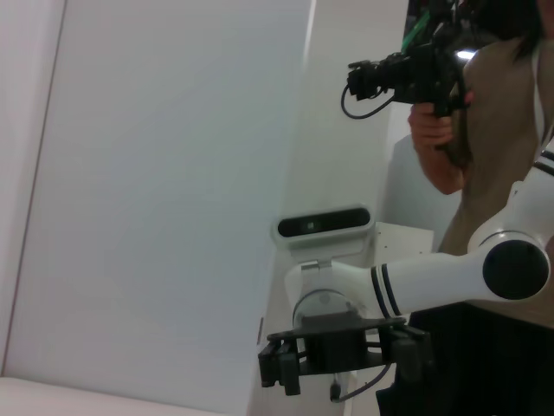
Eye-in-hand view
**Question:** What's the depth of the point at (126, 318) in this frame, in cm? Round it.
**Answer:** 82

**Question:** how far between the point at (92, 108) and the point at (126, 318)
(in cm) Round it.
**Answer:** 33

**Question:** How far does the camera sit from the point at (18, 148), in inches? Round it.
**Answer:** 30

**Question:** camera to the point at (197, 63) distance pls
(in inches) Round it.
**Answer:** 33

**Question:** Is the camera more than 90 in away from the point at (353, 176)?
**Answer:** no

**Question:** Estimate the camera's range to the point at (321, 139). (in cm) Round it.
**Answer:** 110

